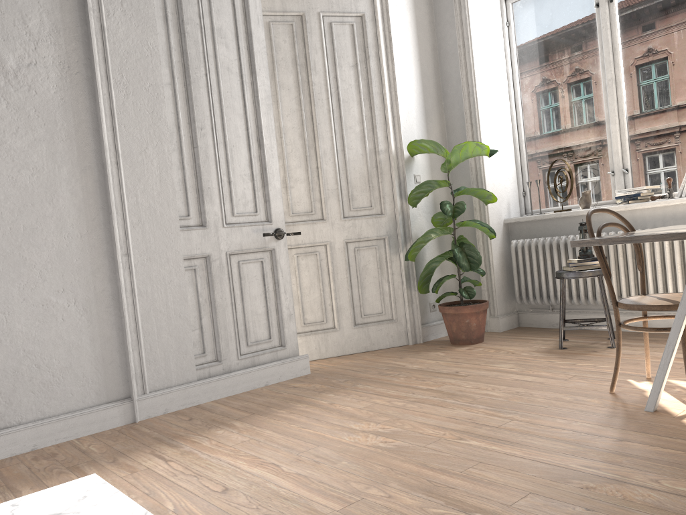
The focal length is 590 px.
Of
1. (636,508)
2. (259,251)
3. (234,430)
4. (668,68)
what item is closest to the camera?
(636,508)

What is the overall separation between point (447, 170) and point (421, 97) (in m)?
0.80

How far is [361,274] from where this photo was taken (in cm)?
473

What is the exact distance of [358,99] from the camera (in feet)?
15.5

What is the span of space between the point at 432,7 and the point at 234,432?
13.2 feet

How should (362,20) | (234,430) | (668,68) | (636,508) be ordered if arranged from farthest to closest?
(362,20) → (668,68) → (234,430) → (636,508)

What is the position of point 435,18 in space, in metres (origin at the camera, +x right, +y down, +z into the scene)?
(0.80, -2.13, 5.19)

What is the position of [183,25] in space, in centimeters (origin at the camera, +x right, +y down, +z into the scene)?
(-99, -147, 368)

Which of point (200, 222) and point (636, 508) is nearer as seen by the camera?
point (636, 508)

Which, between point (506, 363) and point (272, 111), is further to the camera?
point (272, 111)

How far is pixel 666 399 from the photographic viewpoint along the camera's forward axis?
9.03 ft

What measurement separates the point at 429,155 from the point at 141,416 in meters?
3.10

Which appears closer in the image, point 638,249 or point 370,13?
point 638,249

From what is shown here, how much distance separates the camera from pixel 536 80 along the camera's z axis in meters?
5.07

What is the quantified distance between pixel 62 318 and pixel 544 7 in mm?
4371

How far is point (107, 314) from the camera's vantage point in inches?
130

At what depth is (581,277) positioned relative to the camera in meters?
3.99

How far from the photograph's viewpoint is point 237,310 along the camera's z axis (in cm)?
386

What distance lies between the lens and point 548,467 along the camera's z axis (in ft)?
6.97

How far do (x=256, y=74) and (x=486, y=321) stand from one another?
2499mm

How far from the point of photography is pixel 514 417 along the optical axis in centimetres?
272

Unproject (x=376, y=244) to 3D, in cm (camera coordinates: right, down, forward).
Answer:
(27, -15, 476)

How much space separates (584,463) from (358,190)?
9.81 feet
